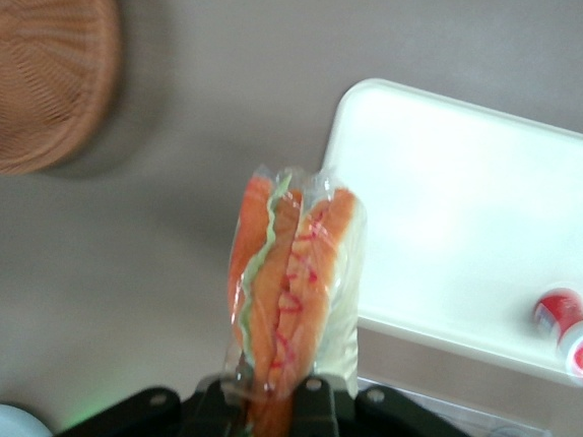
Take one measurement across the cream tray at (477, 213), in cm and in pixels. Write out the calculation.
Actual span ≈ 27.8 cm
Edges: (453, 353), (517, 118)
Span in pixels = √((517 − 453)² + (353 − 118)²) = 244 px
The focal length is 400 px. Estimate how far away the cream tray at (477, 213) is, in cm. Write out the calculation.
Depth = focal length × actual span / span in pixels = 400 × 27.8 / 244 = 45.6 cm
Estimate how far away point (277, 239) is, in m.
0.15
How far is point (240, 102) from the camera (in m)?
0.42
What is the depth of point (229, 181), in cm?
44.3
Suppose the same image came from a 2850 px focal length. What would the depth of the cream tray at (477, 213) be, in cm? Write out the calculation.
Depth = focal length × actual span / span in pixels = 2850 × 27.8 / 244 = 324.7 cm
